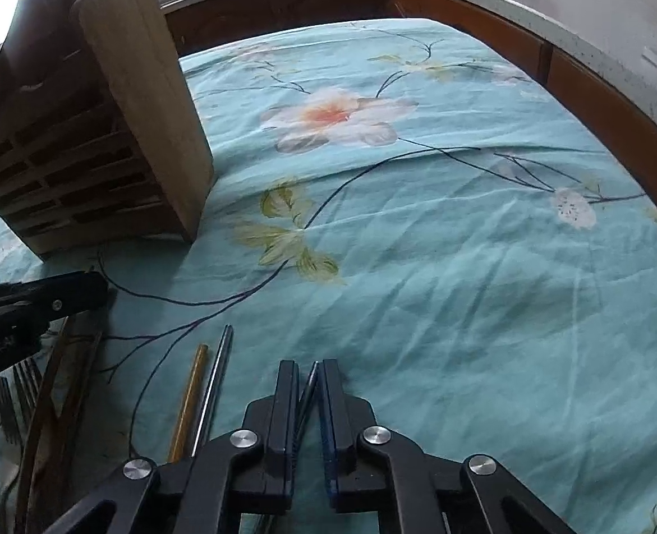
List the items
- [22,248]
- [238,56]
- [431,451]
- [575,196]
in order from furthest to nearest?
[238,56]
[22,248]
[575,196]
[431,451]

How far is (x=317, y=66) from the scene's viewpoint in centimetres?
29.4

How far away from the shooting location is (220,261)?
0.534 ft

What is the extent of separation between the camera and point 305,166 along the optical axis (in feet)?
0.642

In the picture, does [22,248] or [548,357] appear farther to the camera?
[22,248]

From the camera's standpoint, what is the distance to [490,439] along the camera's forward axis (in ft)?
0.329

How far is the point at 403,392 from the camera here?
0.380 ft

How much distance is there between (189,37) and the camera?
0.952 meters

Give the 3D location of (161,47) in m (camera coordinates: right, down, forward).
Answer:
(-0.080, -0.111, 0.132)

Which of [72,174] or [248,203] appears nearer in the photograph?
[72,174]

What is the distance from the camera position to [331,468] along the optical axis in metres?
0.073

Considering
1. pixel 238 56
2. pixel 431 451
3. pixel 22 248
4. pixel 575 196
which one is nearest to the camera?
pixel 431 451

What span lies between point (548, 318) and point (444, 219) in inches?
2.68

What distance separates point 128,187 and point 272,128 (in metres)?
0.118

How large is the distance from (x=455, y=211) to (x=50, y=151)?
20.3 centimetres

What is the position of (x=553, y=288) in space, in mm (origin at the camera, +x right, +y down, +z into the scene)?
(100, 8, 130)

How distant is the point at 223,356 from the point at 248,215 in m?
0.079

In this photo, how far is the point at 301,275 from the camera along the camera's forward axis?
0.152m

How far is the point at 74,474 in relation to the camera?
0.338 ft

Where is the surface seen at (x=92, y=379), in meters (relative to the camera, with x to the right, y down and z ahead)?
(-0.112, 0.053, 0.131)

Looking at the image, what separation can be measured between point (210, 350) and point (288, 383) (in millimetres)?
46

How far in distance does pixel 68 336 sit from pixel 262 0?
1.201 meters

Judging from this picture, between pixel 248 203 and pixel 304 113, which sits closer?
pixel 248 203
